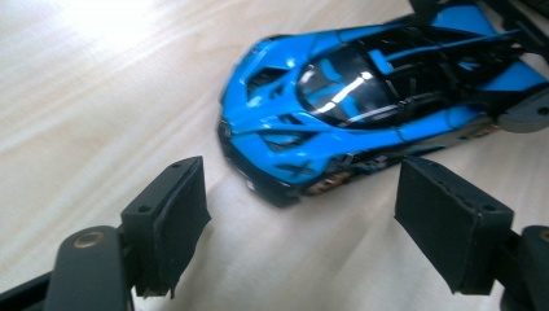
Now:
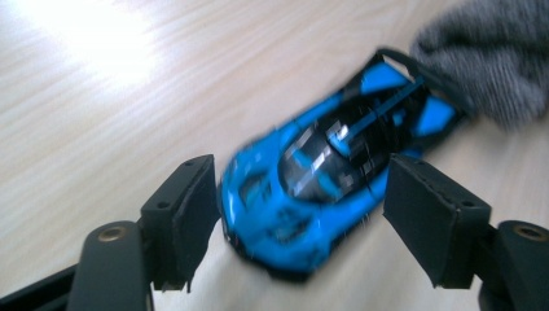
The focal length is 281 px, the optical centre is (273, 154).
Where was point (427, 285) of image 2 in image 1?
hidden
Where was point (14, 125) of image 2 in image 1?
out of view
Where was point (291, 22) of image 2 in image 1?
out of view
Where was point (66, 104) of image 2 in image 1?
out of view
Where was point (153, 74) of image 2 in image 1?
out of view
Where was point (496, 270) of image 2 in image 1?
on the gripper
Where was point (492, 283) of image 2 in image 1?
on the gripper
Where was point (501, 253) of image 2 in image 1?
on the gripper
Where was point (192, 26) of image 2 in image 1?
out of view
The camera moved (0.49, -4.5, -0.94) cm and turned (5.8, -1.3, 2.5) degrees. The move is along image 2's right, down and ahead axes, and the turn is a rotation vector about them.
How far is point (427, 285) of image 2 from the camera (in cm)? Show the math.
Match in image 1: hidden, so can't triangulate
Estimated depth ≈ 13.5 cm
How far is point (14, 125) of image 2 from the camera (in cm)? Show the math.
Match in image 1: out of view, so can't triangulate
Estimated depth ≈ 16.7 cm
